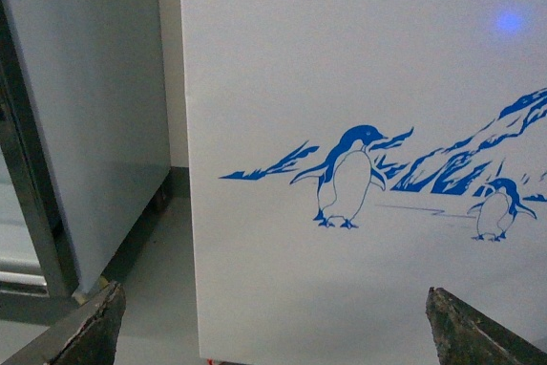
Side of the penguin decal at (499, 210) the gripper is on (as seen in the image): left
In the image, the sideways direction toward the fridge at (368, 122) for the gripper is right.
The answer for where the fridge at (368, 122) is vertically in the image relative to the penguin decal at (499, 210) is up.
